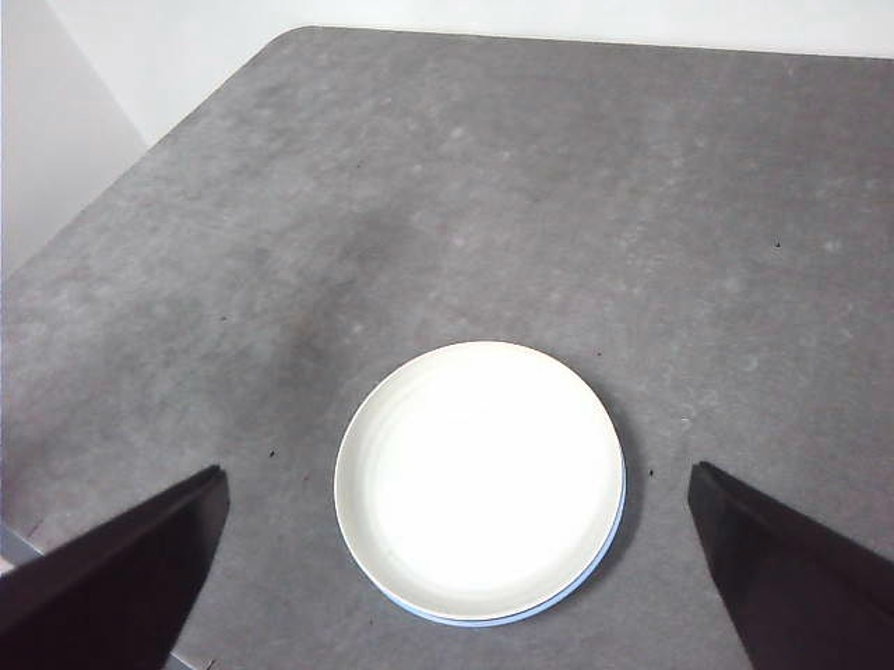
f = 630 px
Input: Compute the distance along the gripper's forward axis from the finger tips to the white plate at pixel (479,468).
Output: 291 mm
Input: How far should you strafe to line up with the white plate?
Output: right by 16 mm
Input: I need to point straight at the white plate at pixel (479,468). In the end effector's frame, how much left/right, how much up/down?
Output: right by 16 mm, down by 189 mm
